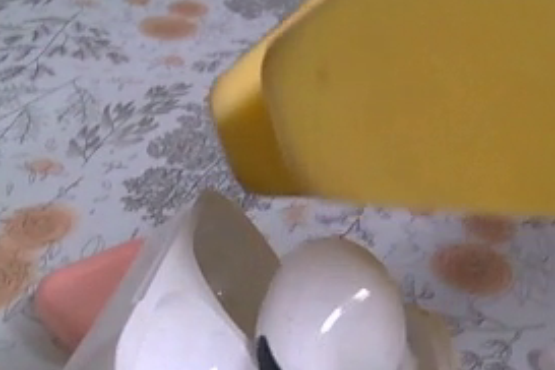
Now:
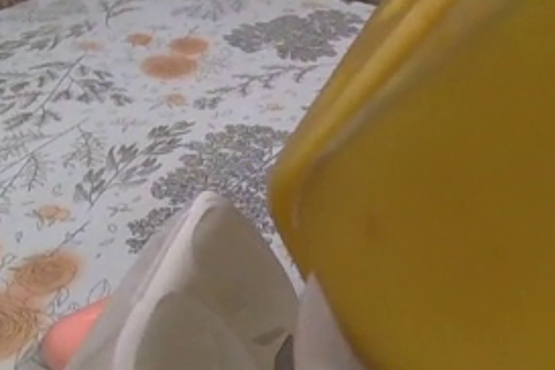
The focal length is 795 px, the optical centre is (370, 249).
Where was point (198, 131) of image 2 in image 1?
[196, 93]
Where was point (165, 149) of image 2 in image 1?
[163, 109]
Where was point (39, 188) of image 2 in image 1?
[32, 141]
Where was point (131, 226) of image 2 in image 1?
[126, 184]
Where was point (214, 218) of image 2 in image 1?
moved
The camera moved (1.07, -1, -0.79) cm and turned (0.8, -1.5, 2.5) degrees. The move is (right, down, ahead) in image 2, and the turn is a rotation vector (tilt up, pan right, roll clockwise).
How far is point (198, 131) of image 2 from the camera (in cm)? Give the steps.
Match in image 1: (196, 93)
Lens distortion: small
With the camera's turn undone = (196, 93) rotated by (-0.8, 1.5, -2.5) degrees = (212, 113)
Parallax in y = 113 - 131 = -18 px
Pixels from centre = 113 - 249 = -136 px
Depth = (focal length * move down - pixels from centre * move ahead) / parallax = (795 * (-1) - (-136) * (-0.79)) / (-18) = (-795 - 107.44) / (-18) = -902.44 / (-18) = 50.1 cm
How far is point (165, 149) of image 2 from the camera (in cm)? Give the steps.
Match in image 1: (163, 109)
Lens distortion: small
With the camera's turn undone = (163, 109) rotated by (-0.8, 1.5, -2.5) degrees = (180, 130)
Parallax in y = 130 - 149 = -19 px
Pixels from centre = 130 - 249 = -119 px
Depth = (focal length * move down - pixels from centre * move ahead) / parallax = (795 * (-1) - (-119) * (-0.79)) / (-19) = (-795 - 94.01) / (-19) = -889.01 / (-19) = 46.8 cm
